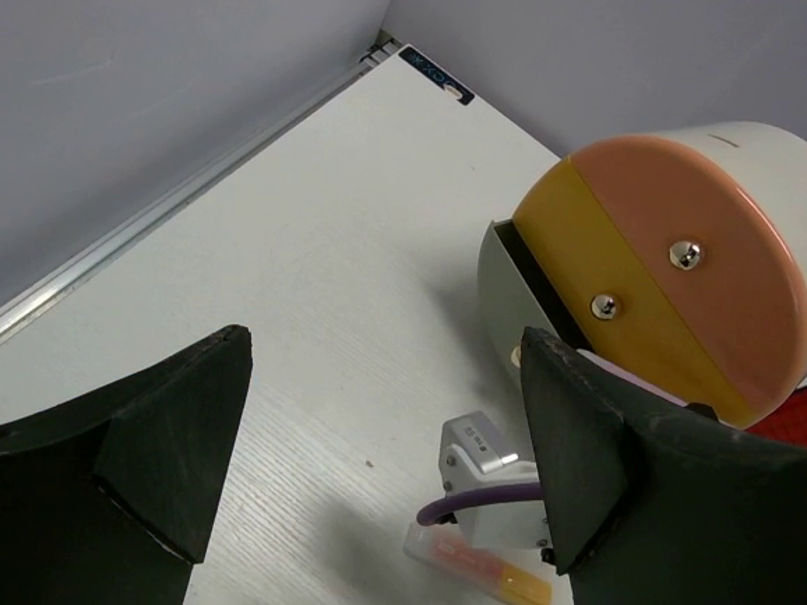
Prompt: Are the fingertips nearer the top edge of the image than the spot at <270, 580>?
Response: Yes.

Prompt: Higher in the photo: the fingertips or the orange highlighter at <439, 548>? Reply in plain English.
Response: In the photo, the fingertips appear higher than the orange highlighter at <439, 548>.

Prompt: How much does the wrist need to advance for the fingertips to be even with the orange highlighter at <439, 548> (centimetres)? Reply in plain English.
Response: Looking down the gripper's axis, the fingertips are behind the orange highlighter at <439, 548> by 1.7 cm.

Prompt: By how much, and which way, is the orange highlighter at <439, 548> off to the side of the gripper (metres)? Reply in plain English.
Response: The left-right offset of the orange highlighter at <439, 548> with respect to the end effector is 0.031 m right.

